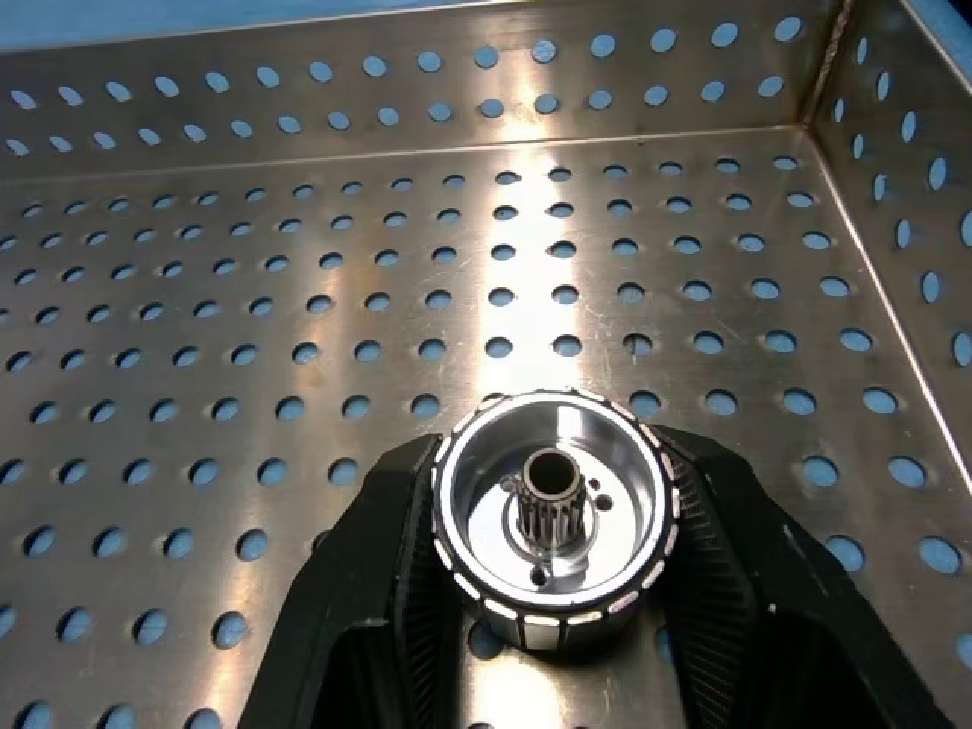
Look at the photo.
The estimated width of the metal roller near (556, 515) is 3.5 cm.
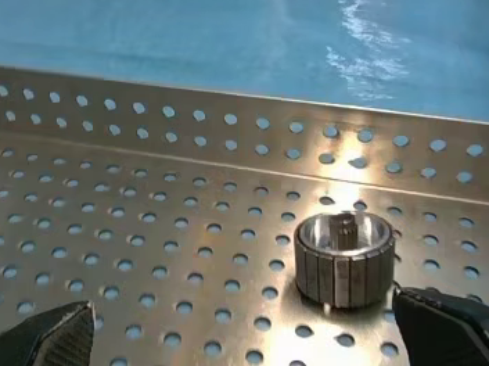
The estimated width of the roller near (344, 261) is 3.6 cm.
